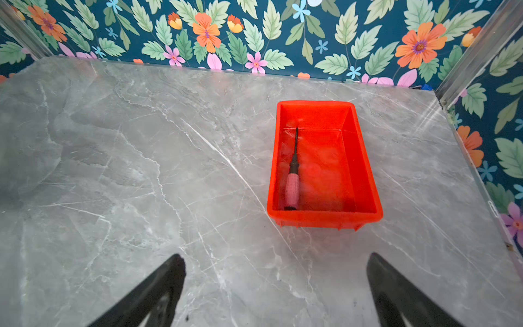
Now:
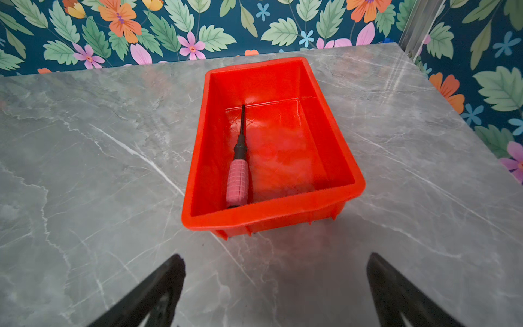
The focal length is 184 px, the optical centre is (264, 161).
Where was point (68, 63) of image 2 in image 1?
[157, 58]
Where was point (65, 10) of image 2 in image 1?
[168, 22]
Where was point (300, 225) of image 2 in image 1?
[331, 229]
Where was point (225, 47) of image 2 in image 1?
[284, 67]
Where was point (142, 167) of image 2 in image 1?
[221, 162]
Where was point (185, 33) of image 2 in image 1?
[254, 52]
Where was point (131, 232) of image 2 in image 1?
[217, 207]
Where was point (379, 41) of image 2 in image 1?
[418, 85]
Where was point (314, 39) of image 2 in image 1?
[360, 74]
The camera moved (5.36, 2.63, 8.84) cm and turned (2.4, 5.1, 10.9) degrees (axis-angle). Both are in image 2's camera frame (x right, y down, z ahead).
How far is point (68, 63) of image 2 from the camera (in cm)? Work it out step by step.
In image 1: (157, 58)
Lens distortion: small, but non-square pixels can throw off triangulation
Depth by eye ≈ 44.0 cm
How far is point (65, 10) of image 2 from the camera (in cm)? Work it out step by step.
In image 1: (168, 22)
Lens distortion: small, but non-square pixels can throw off triangulation
Depth by eye ≈ 36.6 cm
